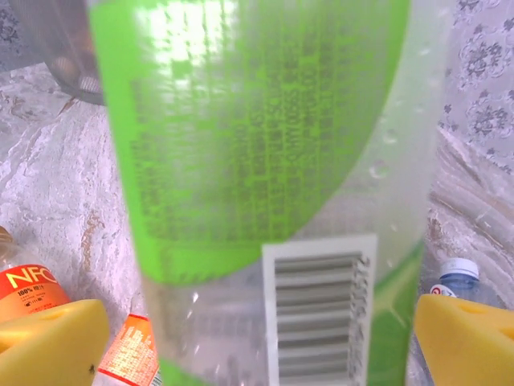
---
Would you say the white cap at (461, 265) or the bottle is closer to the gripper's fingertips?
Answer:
The bottle
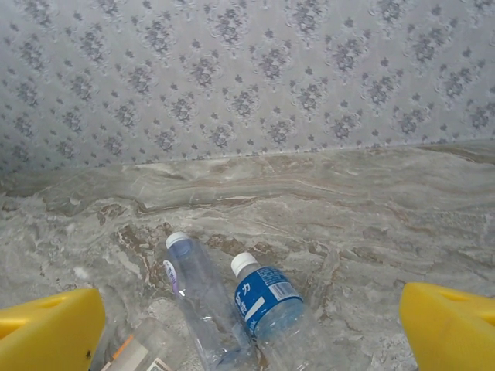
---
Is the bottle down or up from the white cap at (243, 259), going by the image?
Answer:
Down
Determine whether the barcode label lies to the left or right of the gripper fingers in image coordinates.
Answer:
Right
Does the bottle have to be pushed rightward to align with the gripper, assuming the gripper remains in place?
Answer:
Yes
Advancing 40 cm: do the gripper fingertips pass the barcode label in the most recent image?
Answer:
Yes
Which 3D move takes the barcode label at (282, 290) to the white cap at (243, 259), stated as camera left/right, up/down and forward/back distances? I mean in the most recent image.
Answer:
Left by 4.1 cm; up by 1.9 cm; forward by 5.3 cm
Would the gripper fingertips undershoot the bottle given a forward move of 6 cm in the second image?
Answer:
Yes
